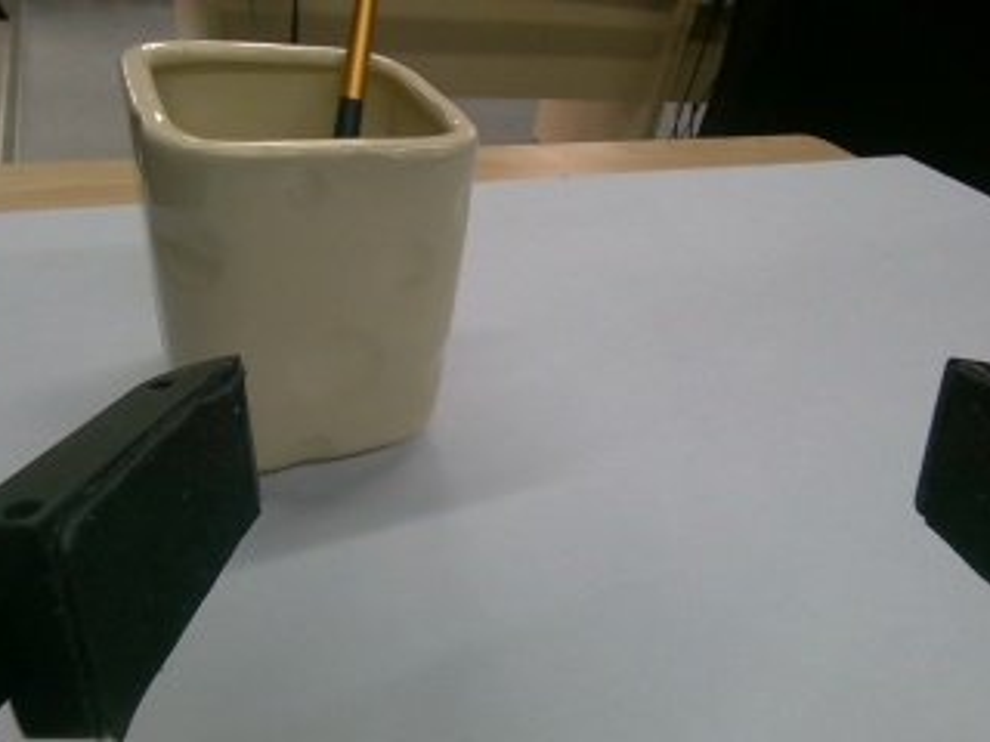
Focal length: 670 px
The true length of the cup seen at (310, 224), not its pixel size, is 12.8 cm.
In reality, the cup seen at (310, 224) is 7.9 cm wide.
